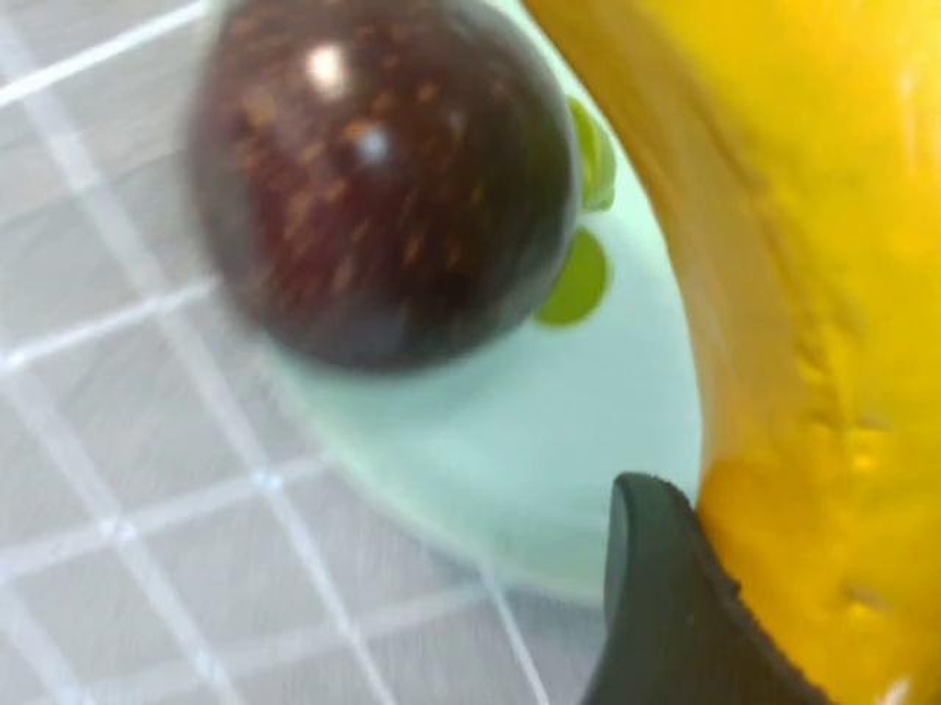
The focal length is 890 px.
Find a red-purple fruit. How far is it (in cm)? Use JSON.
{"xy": [384, 147], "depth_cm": 11.4}
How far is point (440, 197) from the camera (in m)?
0.117
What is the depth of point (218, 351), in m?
0.191
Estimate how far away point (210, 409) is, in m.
0.197
